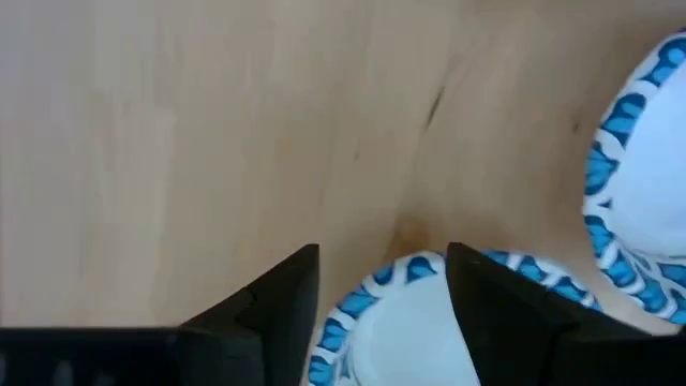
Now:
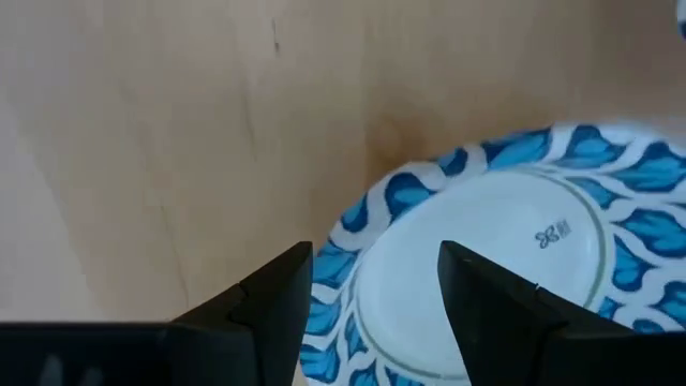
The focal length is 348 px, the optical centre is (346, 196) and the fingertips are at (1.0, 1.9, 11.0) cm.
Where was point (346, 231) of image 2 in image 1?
[376, 282]
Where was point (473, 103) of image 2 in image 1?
[466, 224]
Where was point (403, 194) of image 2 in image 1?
[417, 269]
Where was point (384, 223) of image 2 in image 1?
[400, 284]
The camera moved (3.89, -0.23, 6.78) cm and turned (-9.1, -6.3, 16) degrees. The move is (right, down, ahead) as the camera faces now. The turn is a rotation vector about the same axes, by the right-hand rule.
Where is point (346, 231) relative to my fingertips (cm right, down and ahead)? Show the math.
Match in image 1: (376, 282)
Lens distortion: small
Corrected for the turn = (376, 282) rotated by (9.1, 6.3, -16) degrees = (428, 210)
Disparity in x = 428 - 346 = 82 px
Pixels from centre = 428 - 346 = 82 px
Depth = (focal length * move right - pixels from centre * move ahead) / disparity = (348 * 3.89 - 82 * 6.78) / 82 = (1353.72 - 555.96) / 82 = 797.76 / 82 = 9.7 cm
Right of the camera = (x - centre x) * depth / focal length = (346 - 346) * 9.7 / 348 = 0.0 cm
Down from the camera = (y - centre y) * depth / focal length = (231 - 196) * 9.7 / 348 = 1.0 cm
From the fingertips = (right, down, depth) - fingertips = (0.0, 1.0, 9.7) - (1.0, 1.9, 11.0) = (-1.0, -0.9, -1.3) cm
Between the fingers? maybe
